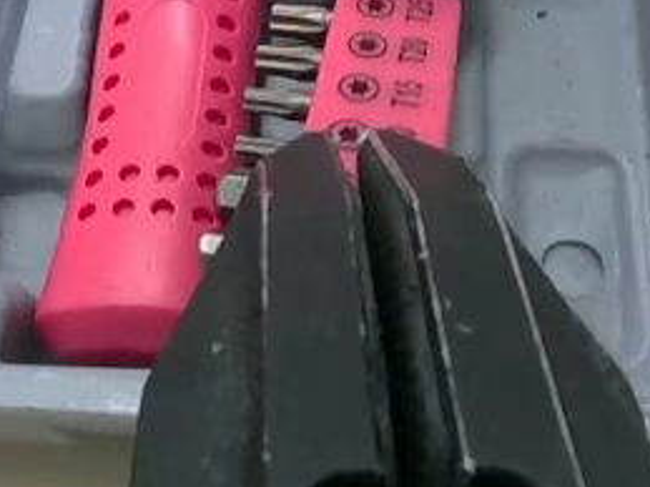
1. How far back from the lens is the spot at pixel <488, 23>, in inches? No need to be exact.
Somewhere near 5 in.
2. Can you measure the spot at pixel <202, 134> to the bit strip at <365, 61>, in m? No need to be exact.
I'd say 0.02 m.
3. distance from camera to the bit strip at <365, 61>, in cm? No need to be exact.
Approximately 11 cm.
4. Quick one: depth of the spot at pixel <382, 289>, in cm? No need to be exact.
Maybe 8 cm.
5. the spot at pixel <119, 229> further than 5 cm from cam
Yes
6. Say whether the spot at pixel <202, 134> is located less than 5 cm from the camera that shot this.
No
